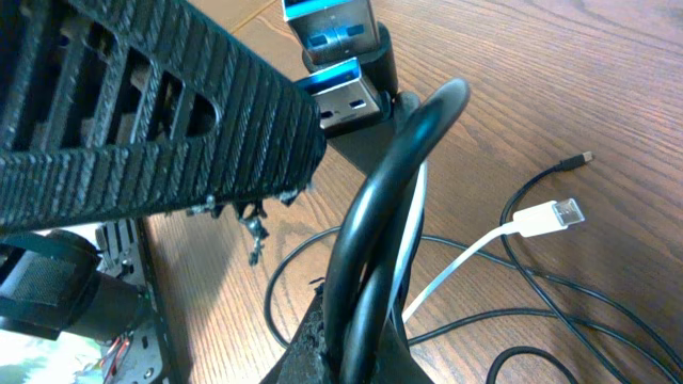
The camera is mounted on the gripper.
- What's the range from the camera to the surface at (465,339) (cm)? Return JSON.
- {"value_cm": 27.0}
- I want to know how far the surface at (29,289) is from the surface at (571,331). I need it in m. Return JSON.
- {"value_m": 0.427}
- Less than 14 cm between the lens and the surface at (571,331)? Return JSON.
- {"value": false}
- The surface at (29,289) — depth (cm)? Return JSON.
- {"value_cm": 28.5}
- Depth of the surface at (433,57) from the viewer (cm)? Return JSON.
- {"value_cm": 47.7}
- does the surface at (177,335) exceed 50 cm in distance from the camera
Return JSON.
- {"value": false}
